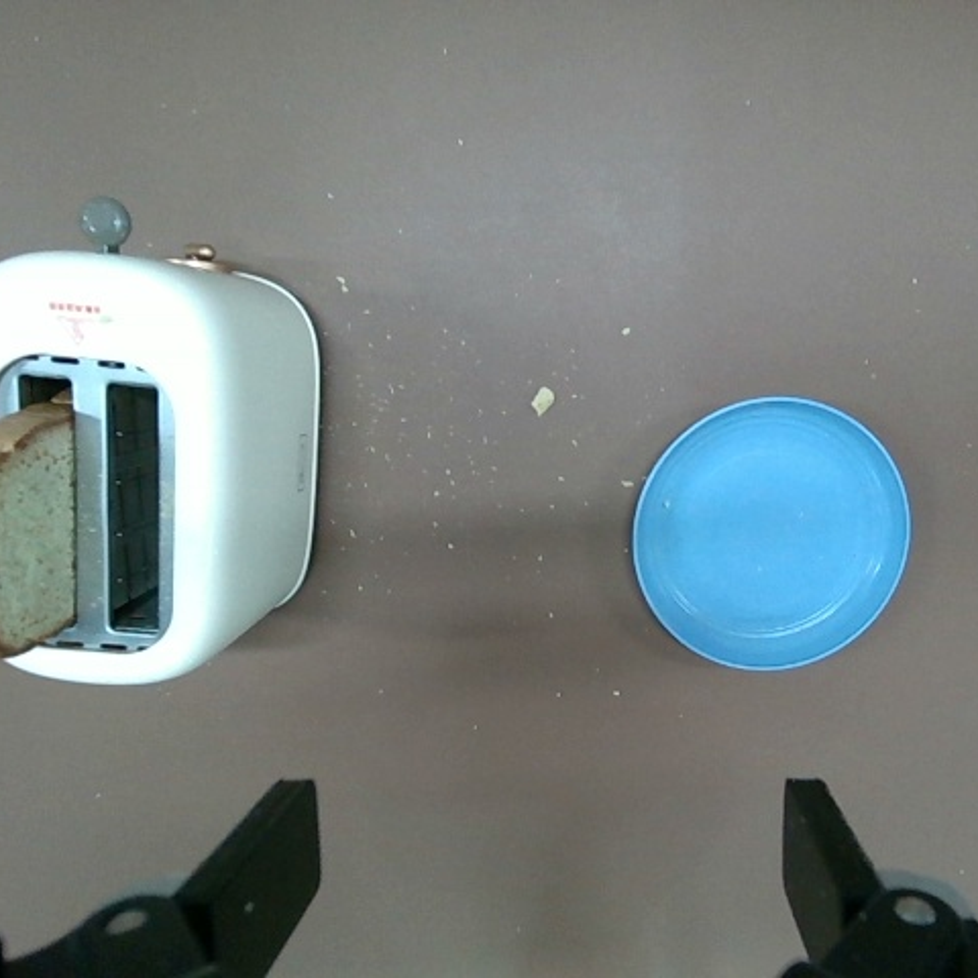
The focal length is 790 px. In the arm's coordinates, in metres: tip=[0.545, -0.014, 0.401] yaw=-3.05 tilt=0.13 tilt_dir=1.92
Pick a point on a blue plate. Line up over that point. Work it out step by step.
Blue plate: at (771, 524)
Going straight down, the gripper lands at: (569, 465)
Gap right in the image ≈ 0.144 m
Gap up in the image ≈ -0.046 m
Image right, in the arm's axes = (cos(yaw), sin(yaw)) = (cos(-3.05), sin(-3.05)) = (-0.996, -0.091)
Image up, in the arm's axes = (-sin(yaw), cos(yaw)) = (0.091, -0.996)
Move = gap right × image right + gap up × image up = 0.144 × (-0.996, -0.091) + (-0.046) × (0.091, -0.996) = (-0.148, 0.033) m
New position = tip + move = (0.545, -0.014) + (-0.148, 0.033) = (0.397, 0.019) m
Distance to move = √((-0.148)² + 0.033²) = 0.152 m
Lined up to begin with (within 0.02 m)? 0.152 ≥ 0.02, so no
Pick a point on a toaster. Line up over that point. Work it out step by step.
Toaster: at (186, 357)
Going straight down, the gripper lands at: (569, 465)
Gap right in the image ≈ -0.185 m
Gap up in the image ≈ 0.085 m
Image right, in the arm's axes = (cos(yaw), sin(yaw)) = (cos(-3.05), sin(-3.05)) = (-0.996, -0.091)
Image up, in the arm's axes = (-sin(yaw), cos(yaw)) = (0.091, -0.996)
Move = gap right × image right + gap up × image up = -0.185 × (-0.996, -0.091) + 0.085 × (0.091, -0.996) = (0.192, -0.068) m
New position = tip + move = (0.545, -0.014) + (0.192, -0.068) = (0.737, -0.082) m
Distance to move = √(0.192² + (-0.068)²) = 0.204 m
Lined up to begin with (within 0.02 m)? 0.204 ≥ 0.02, so no
